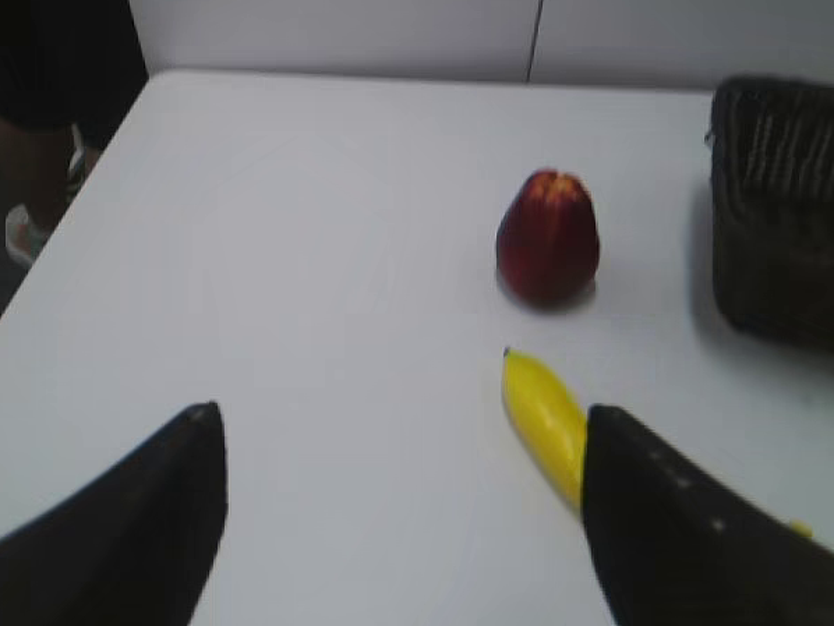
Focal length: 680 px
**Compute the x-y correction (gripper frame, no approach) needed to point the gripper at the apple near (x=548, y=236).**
9.8 centimeters to the right, then 6.3 centimeters down

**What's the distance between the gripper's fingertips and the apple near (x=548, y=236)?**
34.0 centimeters

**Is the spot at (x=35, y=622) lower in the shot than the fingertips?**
yes

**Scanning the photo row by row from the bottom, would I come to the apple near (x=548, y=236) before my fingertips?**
no

